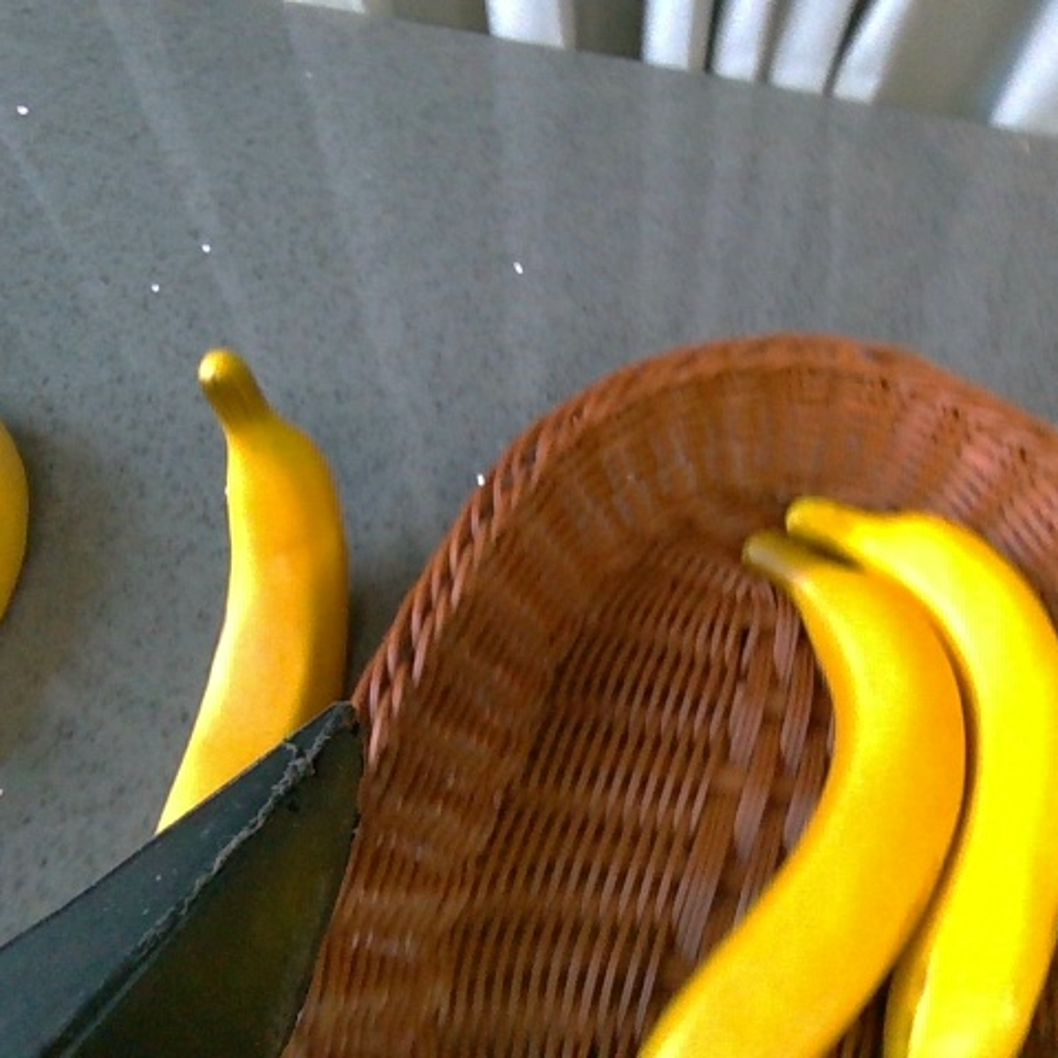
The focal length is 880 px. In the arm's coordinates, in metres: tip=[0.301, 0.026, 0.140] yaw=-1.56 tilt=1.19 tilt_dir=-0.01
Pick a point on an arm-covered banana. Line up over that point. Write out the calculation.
Arm-covered banana: pixel (968, 979)
Where the gripper would land: (637, 1024)
Gap right in the picture ≈ 0.083 m
Gap up in the picture ≈ 0.005 m
Picture right, in the arm's axes = (cos(yaw), sin(yaw)) = (cos(-1.56), sin(-1.56)) = (0.011, -1.000)
Picture up, in the arm's axes = (-sin(yaw), cos(yaw)) = (1.000, 0.011)
Move = gap right × picture right + gap up × picture up = 0.083 × (0.011, -1.000) + 0.005 × (1.000, 0.011) = (0.006, -0.083) m
Goal = tip + move = (0.301, 0.026) + (0.006, -0.083) = (0.307, -0.057) m
Length of the move = √(0.006² + (-0.083)²) = 0.083 m
Lined up already (within 0.02 m)? 0.083 ≥ 0.02, so no
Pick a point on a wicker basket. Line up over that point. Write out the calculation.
Wicker basket: pixel (591, 699)
Where the gripper would land: (637, 1024)
Gap right in the picture ≈ -0.017 m
Gap up in the picture ≈ 0.098 m
Picture right, in the arm's axes = (cos(yaw), sin(yaw)) = (cos(-1.56), sin(-1.56)) = (0.011, -1.000)
Picture up, in the arm's axes = (-sin(yaw), cos(yaw)) = (1.000, 0.011)
Move = gap right × picture right + gap up × picture up = -0.017 × (0.011, -1.000) + 0.098 × (1.000, 0.011) = (0.098, 0.018) m
Goal = tip + move = (0.301, 0.026) + (0.098, 0.018) = (0.399, 0.044) m
Length of the move = √(0.098² + 0.018²) = 0.100 m
Lined up already (within 0.02 m)? 0.100 ≥ 0.02, so no
